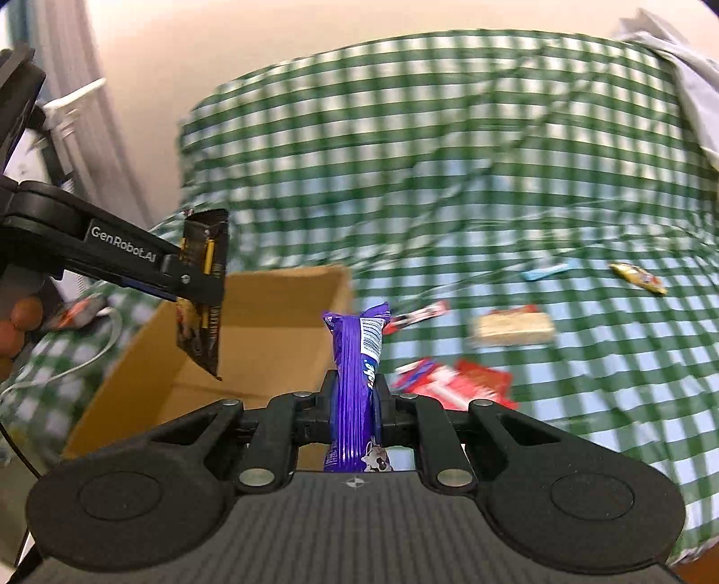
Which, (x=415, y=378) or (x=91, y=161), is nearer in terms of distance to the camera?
(x=415, y=378)

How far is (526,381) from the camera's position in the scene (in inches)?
14.39

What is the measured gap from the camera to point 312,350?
45.4 cm

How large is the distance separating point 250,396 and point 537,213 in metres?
0.605

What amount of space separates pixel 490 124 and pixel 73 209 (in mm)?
656

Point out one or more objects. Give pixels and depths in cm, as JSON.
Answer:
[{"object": "purple snack packet", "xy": [355, 360], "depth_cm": 12.9}, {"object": "box", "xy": [279, 292], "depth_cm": 46.3}]

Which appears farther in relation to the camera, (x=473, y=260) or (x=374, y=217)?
(x=374, y=217)

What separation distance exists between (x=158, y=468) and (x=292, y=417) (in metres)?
0.038

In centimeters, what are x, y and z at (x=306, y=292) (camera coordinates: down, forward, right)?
(-1.2, 45.3, -6.8)

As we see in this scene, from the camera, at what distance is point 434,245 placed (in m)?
0.625

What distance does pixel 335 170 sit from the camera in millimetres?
648

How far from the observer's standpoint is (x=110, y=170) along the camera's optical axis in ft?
2.639

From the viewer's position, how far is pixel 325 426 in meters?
0.090

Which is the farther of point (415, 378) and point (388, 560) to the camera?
point (415, 378)

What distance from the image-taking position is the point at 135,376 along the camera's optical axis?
0.371 metres

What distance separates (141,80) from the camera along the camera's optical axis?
718 mm

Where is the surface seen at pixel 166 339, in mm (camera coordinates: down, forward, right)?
(57, 437, -279)

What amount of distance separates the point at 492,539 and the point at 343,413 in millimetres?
75
